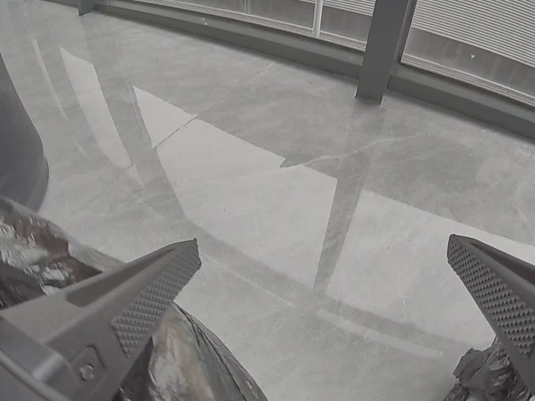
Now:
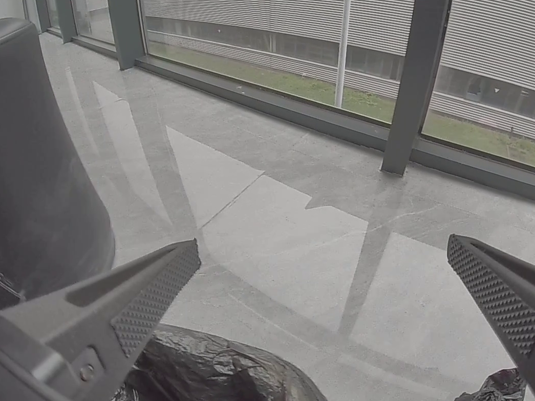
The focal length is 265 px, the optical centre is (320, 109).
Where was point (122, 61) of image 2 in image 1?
[81, 7]
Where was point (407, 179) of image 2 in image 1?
[385, 106]
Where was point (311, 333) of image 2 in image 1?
[270, 274]
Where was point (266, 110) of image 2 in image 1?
[231, 40]
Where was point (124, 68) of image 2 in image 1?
[83, 13]
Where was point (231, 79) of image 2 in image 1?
[194, 12]
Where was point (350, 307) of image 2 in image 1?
[320, 241]
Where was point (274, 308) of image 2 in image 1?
[224, 243]
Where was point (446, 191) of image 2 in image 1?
[429, 120]
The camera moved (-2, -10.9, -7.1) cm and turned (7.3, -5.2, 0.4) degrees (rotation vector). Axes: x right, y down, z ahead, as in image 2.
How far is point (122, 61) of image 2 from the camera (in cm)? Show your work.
Same point in image 1: (81, 7)
Lens distortion: too large to triangulate
Depth by eye ~ 117.8 cm
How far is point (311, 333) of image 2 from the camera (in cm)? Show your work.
Same point in image 1: (270, 274)
Lens distortion: too large to triangulate
Depth by eye ~ 32.9 cm
